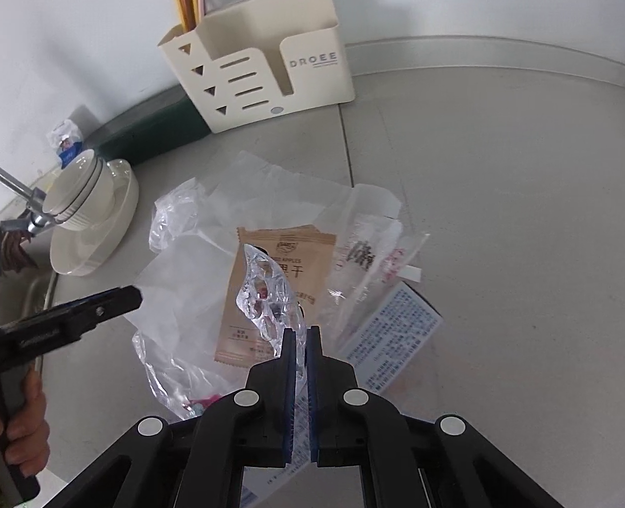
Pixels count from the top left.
Which would the camera see as farther away: the cream utensil holder seen at [257, 74] or the spot at [503, 235]? Answer in a sentence. The more distant is the cream utensil holder seen at [257, 74].
Compare the depth of the grey countertop seen at [507, 189] and the spot at [375, 127]; which is closer to the camera? Tell me briefly. Going with the grey countertop seen at [507, 189].
Depth of the spot at [511, 430] from the viewer? Answer in a sentence. The depth is 6.8 inches.
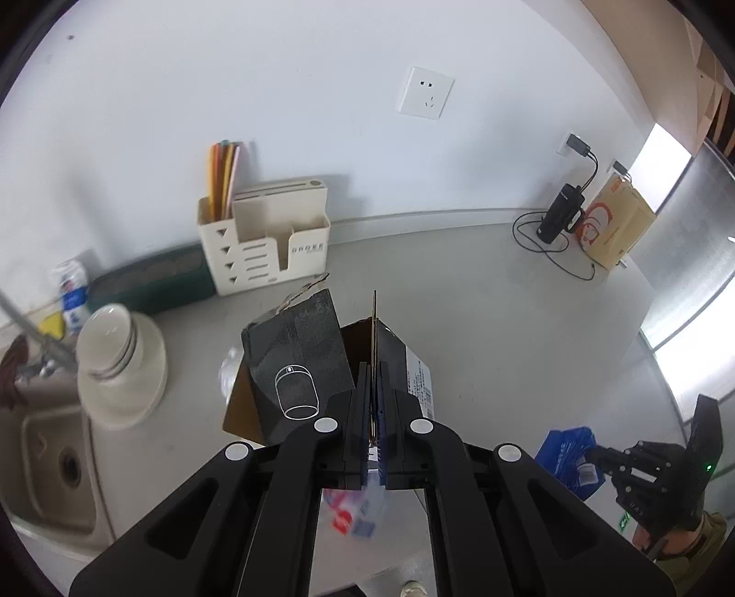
Which would the camera see as farther away: the spot at [493, 418] or the spot at [477, 210]? Answer in a sentence. The more distant is the spot at [477, 210].
Compare the depth of the counter seen at [483, 312] and the spot at [243, 253]; which is closer to the camera? Tell me briefly. Going with the spot at [243, 253].
Depth of the spot at [522, 151] from the viewer? Answer in a sentence. The depth is 22.6 inches.
